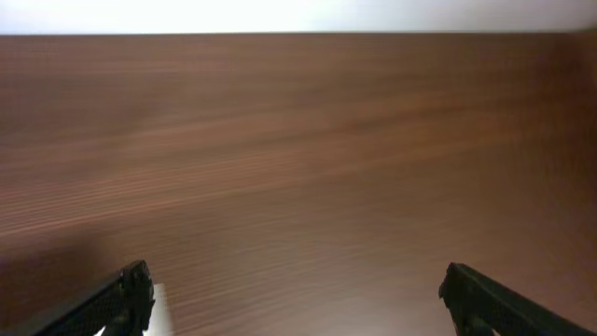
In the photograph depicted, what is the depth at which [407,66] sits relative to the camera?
329mm

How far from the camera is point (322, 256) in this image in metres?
0.25

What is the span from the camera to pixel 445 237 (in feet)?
0.95

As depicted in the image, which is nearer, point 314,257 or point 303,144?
point 314,257

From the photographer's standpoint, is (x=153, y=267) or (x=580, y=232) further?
(x=580, y=232)

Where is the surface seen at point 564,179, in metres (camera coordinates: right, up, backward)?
(0.327, -0.016, -0.364)

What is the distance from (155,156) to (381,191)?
0.20 meters

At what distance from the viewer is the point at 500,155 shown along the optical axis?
340 mm

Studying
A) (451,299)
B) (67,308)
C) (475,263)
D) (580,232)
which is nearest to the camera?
(67,308)

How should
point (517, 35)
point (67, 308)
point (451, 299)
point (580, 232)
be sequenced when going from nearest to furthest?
point (67, 308), point (451, 299), point (580, 232), point (517, 35)

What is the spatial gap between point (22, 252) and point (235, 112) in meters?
0.17

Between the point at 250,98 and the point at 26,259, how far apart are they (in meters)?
0.19

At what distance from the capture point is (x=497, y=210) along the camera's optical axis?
0.32m

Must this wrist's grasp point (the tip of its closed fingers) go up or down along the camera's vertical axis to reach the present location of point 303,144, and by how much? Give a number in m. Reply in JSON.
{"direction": "up", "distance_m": 0.055}

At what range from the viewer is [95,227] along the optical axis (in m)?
0.21

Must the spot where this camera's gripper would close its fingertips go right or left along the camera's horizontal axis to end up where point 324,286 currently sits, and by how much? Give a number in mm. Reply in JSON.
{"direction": "right", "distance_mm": 23}

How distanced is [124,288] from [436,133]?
0.32 m

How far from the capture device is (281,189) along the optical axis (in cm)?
25.3

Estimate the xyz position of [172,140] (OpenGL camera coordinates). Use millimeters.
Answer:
(-97, 21, -237)

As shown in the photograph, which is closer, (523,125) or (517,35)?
(523,125)

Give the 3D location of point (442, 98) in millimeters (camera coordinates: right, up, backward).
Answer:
(163, 76, -334)

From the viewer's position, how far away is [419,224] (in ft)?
0.94

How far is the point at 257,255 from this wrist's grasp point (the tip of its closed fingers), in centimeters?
14.8

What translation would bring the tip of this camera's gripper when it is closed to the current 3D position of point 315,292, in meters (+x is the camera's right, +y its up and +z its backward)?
(0.016, -0.066, -0.147)

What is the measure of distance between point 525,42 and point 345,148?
1.079ft

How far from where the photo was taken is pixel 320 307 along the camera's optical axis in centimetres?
24.0

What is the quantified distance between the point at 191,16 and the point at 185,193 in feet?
0.47
